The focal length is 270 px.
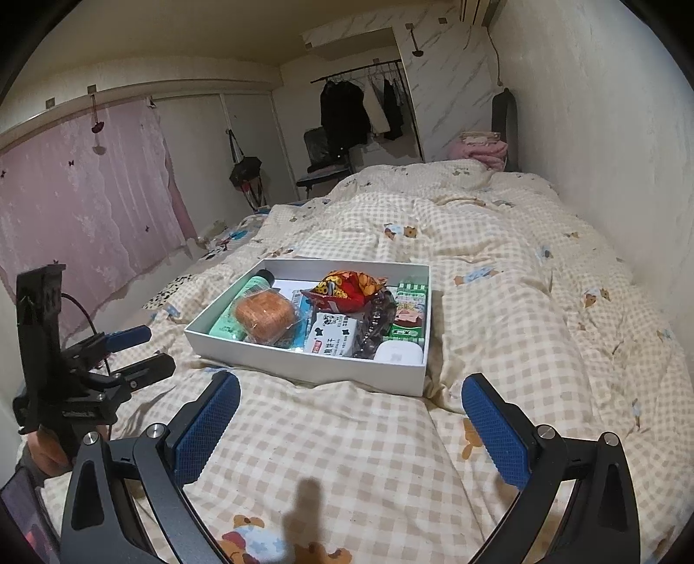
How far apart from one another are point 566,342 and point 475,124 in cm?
210.1

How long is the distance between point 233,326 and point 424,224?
0.388 meters

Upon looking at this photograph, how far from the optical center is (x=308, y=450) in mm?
153

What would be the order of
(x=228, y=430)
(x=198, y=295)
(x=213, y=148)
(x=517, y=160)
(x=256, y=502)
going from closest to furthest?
1. (x=256, y=502)
2. (x=228, y=430)
3. (x=198, y=295)
4. (x=517, y=160)
5. (x=213, y=148)

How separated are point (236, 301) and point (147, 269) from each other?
5.054 feet

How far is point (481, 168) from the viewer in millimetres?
964

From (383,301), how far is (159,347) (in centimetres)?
48.5

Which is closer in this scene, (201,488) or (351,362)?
(201,488)

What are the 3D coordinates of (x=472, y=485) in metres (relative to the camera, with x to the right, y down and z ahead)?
(0.078, 0.120, 0.127)

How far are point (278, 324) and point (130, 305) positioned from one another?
154.9cm

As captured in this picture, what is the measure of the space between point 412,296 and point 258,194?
2283 millimetres

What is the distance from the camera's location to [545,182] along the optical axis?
0.766 metres

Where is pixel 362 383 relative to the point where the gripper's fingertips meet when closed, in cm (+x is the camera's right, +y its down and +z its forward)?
(0.9, 3.6, 9.0)

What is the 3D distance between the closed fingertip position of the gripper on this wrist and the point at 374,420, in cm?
7.5

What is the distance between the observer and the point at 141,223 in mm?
1239

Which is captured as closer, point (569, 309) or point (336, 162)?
point (569, 309)

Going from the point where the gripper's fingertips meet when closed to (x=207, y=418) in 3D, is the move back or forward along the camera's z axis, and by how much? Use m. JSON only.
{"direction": "back", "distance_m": 0.053}

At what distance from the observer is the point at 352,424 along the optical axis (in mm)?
177

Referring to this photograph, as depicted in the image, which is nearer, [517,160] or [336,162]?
[517,160]

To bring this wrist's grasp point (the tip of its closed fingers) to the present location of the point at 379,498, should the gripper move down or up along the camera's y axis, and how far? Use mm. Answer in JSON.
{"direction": "down", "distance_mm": 75}

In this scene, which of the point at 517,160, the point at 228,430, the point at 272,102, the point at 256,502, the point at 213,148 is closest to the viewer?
the point at 256,502

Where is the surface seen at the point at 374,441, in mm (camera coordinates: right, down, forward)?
(16, 95, 159)

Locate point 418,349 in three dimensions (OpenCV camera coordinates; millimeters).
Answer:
(63, 48, 236)

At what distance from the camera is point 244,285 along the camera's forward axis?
371 millimetres

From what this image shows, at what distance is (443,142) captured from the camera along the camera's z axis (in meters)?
1.765

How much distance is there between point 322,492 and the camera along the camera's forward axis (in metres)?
0.120

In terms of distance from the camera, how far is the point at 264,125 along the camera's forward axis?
7.432 feet
